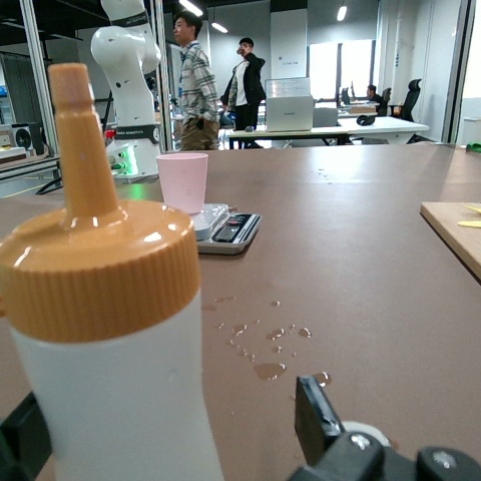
[request] In a horizontally flipped print of this photo, which half, right or left, should you tell a friend to check for the bottle at [98, 298]?
[reply] Right.
[request] Hit the bottle at [98, 298] sideways toward the farthest side edge of the frame. Which way is that, right or left?
[reply] Right.
